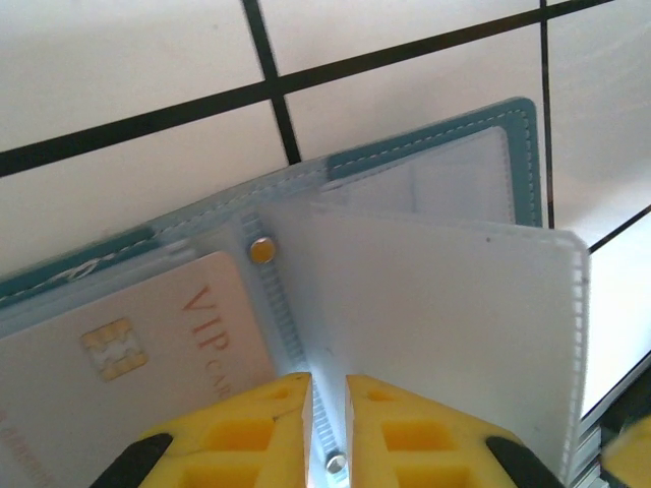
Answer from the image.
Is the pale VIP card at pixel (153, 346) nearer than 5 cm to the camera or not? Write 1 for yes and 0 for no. 0
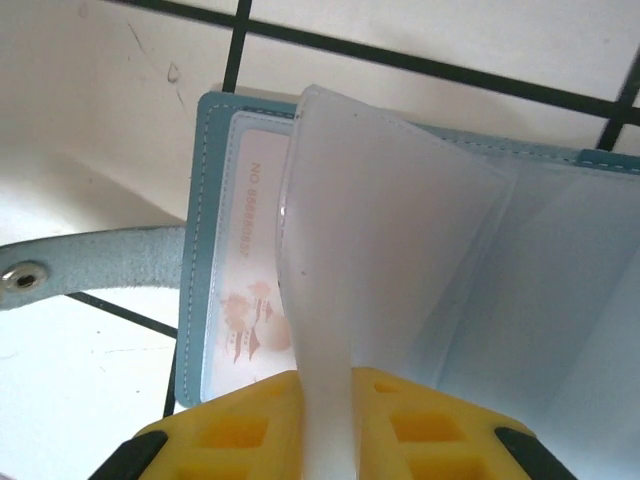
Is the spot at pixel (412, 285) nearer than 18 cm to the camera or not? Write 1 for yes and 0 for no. 1
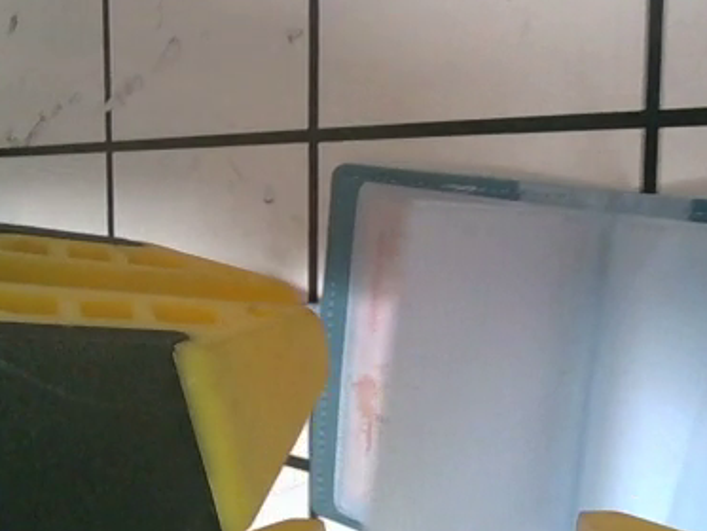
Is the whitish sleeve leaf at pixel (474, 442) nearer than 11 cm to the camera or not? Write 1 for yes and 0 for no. 0
